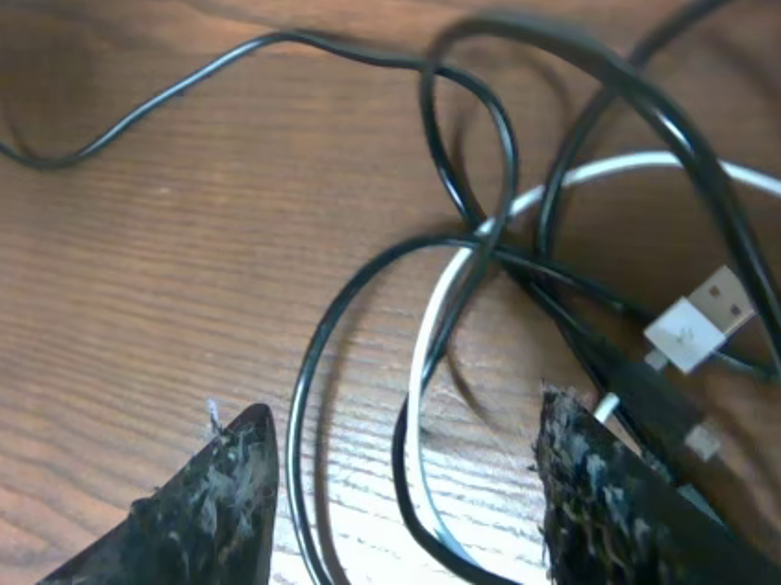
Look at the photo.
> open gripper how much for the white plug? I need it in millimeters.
15 millimetres
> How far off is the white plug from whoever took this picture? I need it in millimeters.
149 millimetres
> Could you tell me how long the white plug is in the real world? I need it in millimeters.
26 millimetres
